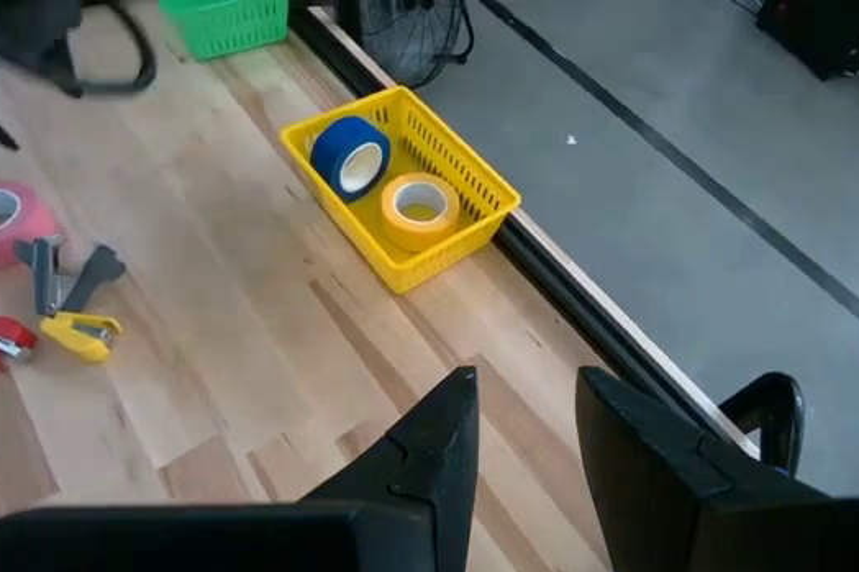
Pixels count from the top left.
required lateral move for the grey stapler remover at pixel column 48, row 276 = left
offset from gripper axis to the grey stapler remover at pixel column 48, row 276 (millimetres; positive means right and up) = [-294, -51]
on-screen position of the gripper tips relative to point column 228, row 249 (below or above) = below
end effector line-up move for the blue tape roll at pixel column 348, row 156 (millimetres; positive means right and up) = [-110, 15]
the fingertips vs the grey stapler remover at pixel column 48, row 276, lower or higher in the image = lower
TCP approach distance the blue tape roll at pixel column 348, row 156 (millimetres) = 301
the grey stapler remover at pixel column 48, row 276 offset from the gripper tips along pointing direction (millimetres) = 225
